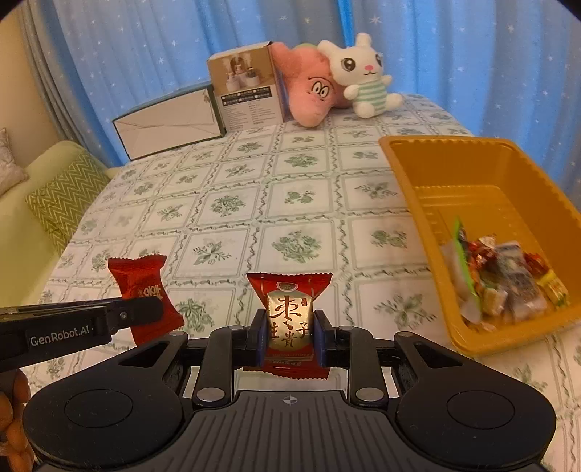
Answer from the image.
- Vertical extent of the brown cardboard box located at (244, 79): 17cm
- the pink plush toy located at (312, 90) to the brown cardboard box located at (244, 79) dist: 14cm
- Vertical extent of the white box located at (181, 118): 12cm
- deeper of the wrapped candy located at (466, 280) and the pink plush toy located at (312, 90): The pink plush toy
